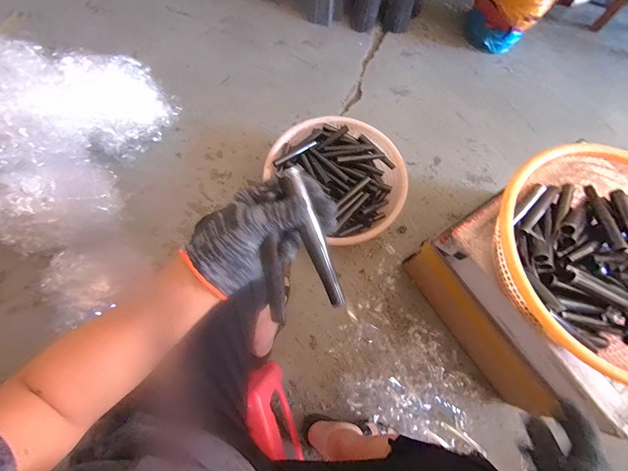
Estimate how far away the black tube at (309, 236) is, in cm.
28.0
